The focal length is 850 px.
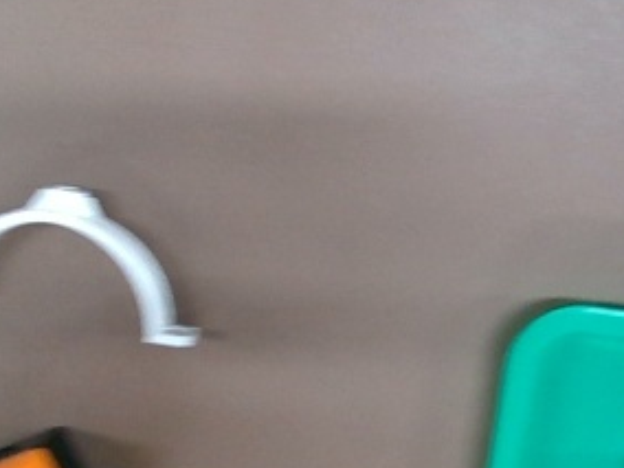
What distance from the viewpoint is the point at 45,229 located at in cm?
47.2

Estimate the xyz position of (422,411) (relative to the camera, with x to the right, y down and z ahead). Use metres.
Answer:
(0.062, 0.100, 0.466)

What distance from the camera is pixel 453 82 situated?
43.1cm

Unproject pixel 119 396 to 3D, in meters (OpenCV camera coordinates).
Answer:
(-0.109, 0.093, 0.486)

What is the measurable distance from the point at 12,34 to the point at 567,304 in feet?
1.046

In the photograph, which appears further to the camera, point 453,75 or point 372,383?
point 372,383

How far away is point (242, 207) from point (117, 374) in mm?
121

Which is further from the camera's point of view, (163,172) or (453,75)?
(163,172)

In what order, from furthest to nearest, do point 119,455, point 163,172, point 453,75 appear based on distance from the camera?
1. point 119,455
2. point 163,172
3. point 453,75

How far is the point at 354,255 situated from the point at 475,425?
11.7cm

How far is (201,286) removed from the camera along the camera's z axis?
0.468 m

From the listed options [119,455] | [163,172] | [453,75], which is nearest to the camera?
[453,75]

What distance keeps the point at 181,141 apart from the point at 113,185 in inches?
1.75

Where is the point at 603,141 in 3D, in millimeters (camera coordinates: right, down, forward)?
(148, -46, 427)

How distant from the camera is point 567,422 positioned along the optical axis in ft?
1.498

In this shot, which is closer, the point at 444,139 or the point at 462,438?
the point at 444,139

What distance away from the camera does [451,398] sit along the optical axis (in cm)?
46.2

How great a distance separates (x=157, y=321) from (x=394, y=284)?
128 mm

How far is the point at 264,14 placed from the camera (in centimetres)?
43.7

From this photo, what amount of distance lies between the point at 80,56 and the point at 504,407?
28.4 cm

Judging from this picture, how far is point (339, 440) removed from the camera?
475 mm

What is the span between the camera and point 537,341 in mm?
429

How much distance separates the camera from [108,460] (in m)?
0.495
